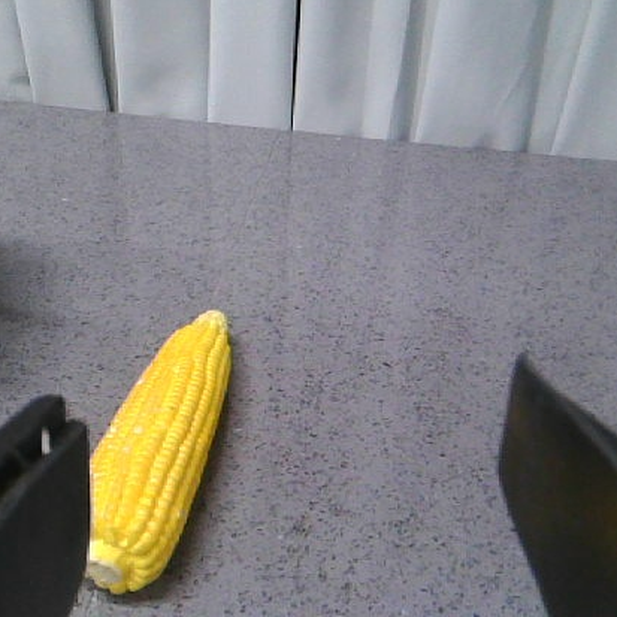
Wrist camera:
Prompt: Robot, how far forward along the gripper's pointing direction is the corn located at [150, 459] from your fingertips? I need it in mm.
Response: 177 mm

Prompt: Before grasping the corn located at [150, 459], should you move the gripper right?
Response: no

